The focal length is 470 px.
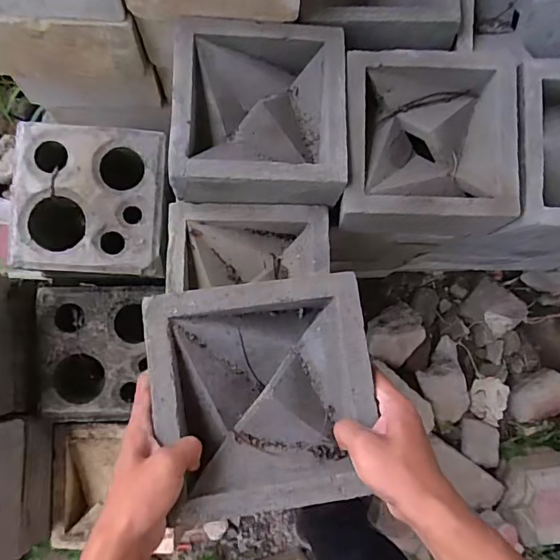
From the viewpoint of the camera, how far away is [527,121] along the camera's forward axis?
0.554 m

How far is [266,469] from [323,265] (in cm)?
25.4

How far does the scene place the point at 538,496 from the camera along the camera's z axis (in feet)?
3.477

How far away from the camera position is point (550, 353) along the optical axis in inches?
45.07

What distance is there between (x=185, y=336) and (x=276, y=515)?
2.638 feet

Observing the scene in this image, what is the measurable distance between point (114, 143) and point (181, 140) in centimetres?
17.0

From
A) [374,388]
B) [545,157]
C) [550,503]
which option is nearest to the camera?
[374,388]

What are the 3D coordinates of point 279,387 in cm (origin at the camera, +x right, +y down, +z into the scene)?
(0.0, 10.1, 43.9)

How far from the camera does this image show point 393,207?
0.549 m

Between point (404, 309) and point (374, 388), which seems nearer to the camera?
point (374, 388)

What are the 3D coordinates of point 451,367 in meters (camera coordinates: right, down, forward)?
(0.403, 0.206, 1.103)

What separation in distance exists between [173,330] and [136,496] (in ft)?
0.463

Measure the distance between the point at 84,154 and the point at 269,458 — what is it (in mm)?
468

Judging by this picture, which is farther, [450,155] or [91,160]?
[91,160]

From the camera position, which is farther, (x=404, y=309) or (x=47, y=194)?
(x=404, y=309)

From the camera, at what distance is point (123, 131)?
2.125 ft

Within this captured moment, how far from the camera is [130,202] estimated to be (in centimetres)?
63.9

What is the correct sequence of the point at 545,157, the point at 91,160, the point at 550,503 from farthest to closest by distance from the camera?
1. the point at 550,503
2. the point at 91,160
3. the point at 545,157

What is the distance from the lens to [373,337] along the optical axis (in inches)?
42.96

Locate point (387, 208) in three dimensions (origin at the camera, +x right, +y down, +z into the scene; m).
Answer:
(0.126, -0.084, 0.550)

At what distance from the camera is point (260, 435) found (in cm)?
44.8

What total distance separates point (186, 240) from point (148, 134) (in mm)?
180

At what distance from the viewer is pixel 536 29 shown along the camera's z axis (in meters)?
0.621
